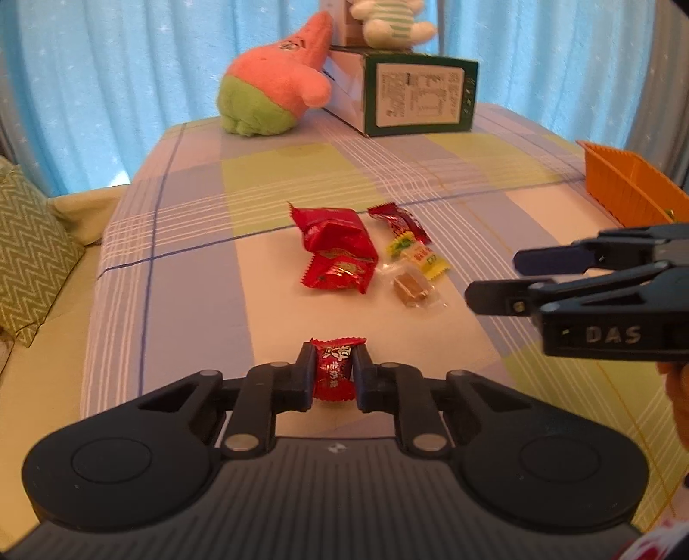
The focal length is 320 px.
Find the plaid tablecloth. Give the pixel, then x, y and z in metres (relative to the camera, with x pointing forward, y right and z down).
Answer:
[193,258], at (0.248, -0.118, -0.011)

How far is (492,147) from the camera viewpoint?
0.432 metres

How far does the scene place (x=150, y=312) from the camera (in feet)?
0.681

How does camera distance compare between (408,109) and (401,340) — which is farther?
(408,109)

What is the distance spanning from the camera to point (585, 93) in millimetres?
669

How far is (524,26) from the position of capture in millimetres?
562

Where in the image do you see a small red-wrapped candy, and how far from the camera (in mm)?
(333, 366), 136 mm

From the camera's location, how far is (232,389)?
0.090 metres

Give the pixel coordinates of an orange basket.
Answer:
(624, 181)

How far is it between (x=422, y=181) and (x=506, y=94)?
26.09 inches

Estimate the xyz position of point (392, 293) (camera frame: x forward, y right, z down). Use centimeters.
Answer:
(22.2, 3.9, 1.5)

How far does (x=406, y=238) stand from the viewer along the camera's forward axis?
253 millimetres

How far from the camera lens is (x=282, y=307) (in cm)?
21.4

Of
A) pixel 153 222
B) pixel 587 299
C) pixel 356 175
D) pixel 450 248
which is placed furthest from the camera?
pixel 356 175

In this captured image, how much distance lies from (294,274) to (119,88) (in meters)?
0.871

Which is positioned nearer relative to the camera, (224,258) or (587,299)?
(587,299)

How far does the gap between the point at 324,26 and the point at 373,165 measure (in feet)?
0.950

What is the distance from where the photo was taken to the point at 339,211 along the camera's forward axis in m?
0.239

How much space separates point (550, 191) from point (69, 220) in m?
1.168

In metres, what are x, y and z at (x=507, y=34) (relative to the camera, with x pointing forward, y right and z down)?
(0.576, 0.443, -0.617)
